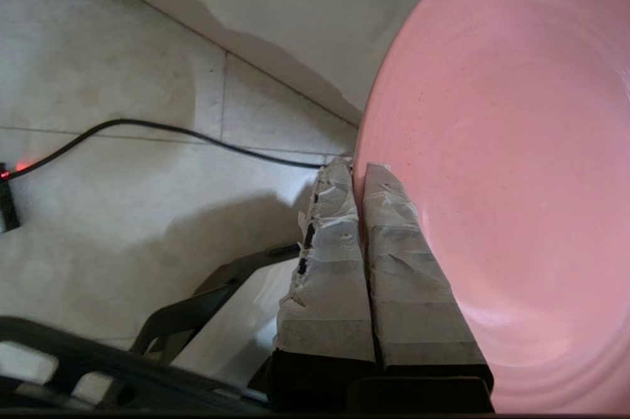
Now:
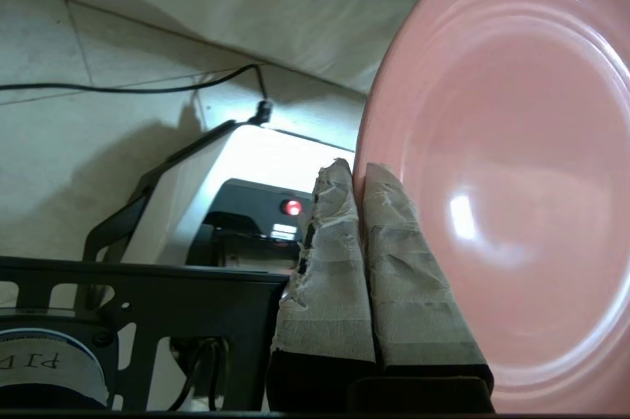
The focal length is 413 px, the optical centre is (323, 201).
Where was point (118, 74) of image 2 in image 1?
[250, 135]
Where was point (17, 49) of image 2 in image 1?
[164, 88]
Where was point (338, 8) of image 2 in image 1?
hidden
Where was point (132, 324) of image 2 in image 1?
out of view
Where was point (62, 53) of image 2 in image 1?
[204, 101]
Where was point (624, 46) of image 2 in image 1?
out of view
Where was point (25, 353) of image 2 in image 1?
out of view
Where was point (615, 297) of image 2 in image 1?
out of view
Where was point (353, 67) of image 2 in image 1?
hidden
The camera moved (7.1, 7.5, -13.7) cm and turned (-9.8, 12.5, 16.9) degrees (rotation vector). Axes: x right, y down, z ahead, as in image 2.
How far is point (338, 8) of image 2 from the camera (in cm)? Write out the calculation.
Match in image 1: hidden, so can't triangulate
Depth: about 50.1 cm
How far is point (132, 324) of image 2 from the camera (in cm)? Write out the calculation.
Match in image 1: out of view, so can't triangulate
Depth: about 26.4 cm
